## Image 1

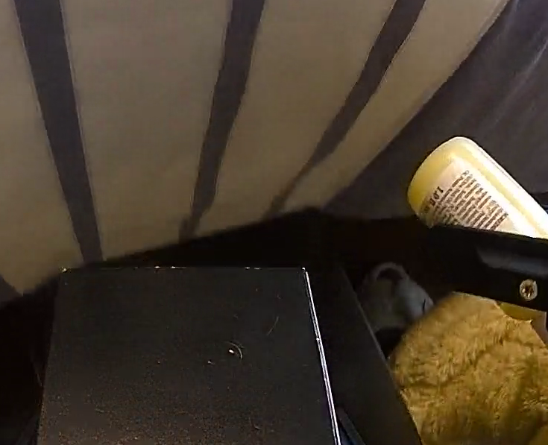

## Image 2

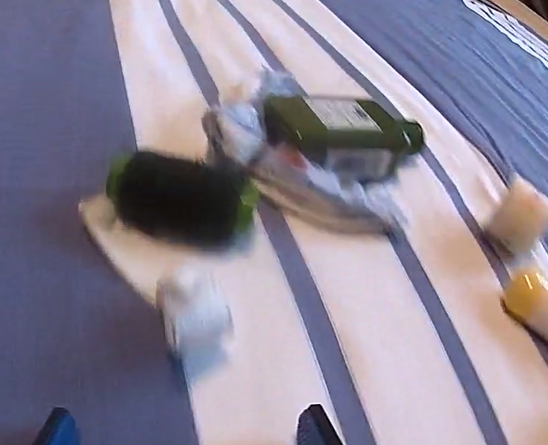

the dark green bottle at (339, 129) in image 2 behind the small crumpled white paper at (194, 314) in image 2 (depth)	80 mm
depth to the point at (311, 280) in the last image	164 mm
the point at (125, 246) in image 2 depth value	154 mm
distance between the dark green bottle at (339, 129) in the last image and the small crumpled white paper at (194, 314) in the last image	114 mm
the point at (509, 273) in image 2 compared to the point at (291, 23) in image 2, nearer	The point at (509, 273) in image 2
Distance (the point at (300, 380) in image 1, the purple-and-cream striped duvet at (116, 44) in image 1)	92 mm
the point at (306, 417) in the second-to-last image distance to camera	97 mm
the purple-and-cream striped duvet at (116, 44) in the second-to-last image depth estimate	101 mm
